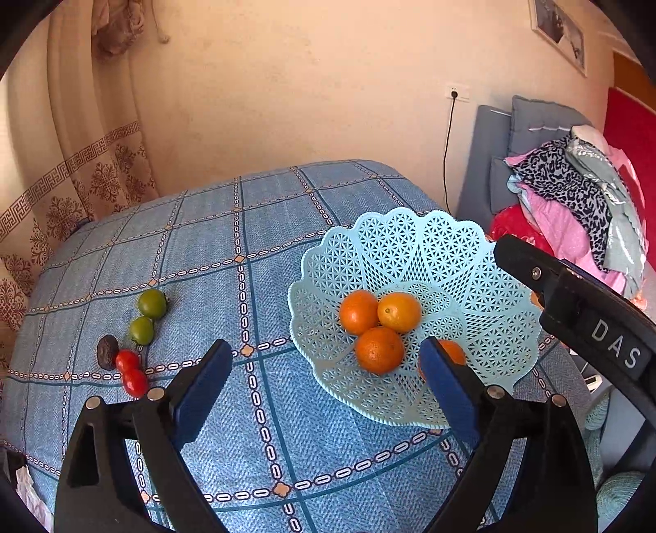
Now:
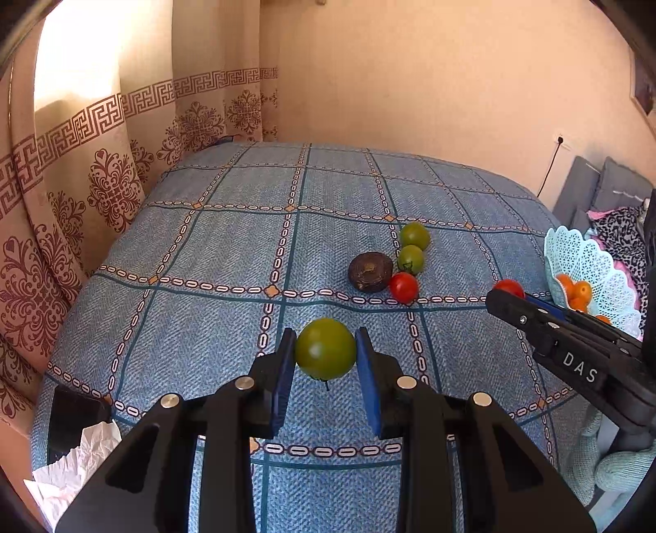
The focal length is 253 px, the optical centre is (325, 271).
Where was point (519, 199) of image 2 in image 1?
[352, 183]
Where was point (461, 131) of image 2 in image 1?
[333, 120]
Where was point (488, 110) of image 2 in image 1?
[359, 88]
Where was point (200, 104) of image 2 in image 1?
[57, 197]
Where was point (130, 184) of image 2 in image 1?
[14, 298]
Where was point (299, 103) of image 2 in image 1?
[166, 147]
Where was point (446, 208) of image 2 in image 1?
[219, 243]
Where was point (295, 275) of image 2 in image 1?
[78, 361]
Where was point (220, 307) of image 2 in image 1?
[50, 390]
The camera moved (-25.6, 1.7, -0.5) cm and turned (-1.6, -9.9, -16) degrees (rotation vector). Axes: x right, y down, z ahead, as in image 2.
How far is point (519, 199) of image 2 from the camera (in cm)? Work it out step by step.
In image 1: (352, 183)
Lens distortion: too large to triangulate
Depth: about 40.6 cm
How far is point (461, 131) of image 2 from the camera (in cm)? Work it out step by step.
In image 1: (333, 120)
Lens distortion: too large to triangulate
Depth: about 94.2 cm
